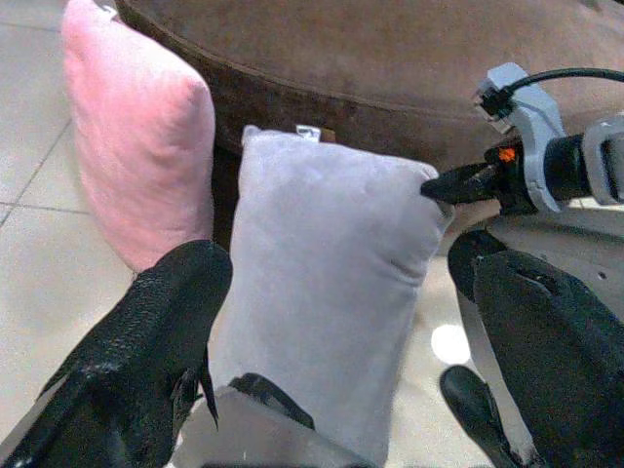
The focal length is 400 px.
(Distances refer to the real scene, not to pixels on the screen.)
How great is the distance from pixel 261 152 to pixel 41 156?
1.926ft

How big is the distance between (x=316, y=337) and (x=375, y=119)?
0.25 m

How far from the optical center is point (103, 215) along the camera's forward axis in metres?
0.60

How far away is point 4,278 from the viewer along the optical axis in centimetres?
64.1

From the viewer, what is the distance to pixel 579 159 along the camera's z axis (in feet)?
0.88

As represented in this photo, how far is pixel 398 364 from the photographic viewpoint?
1.546 ft

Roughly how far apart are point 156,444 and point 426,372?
2.158ft

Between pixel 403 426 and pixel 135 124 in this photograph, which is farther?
pixel 403 426

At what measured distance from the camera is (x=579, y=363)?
0.07m

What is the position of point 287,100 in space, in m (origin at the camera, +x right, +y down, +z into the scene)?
(-0.032, -0.150, 0.450)

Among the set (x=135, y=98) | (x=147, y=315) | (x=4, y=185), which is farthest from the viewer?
(x=4, y=185)

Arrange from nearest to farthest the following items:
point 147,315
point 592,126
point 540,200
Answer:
1. point 147,315
2. point 592,126
3. point 540,200

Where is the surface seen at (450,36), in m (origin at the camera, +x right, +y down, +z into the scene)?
(0.148, -0.215, 0.432)

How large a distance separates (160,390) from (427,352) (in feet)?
2.21

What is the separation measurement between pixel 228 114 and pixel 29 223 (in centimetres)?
46.4

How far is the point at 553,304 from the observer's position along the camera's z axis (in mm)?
74

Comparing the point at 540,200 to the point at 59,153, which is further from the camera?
the point at 59,153

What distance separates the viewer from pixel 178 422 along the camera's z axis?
7.4 centimetres

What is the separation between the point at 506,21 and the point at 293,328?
427 mm

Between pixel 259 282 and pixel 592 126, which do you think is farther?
pixel 259 282

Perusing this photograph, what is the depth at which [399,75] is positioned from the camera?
1.333 ft

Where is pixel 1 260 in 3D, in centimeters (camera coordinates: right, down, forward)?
(-52.3, 4.6, 65.8)

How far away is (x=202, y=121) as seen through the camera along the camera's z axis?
42.3 cm
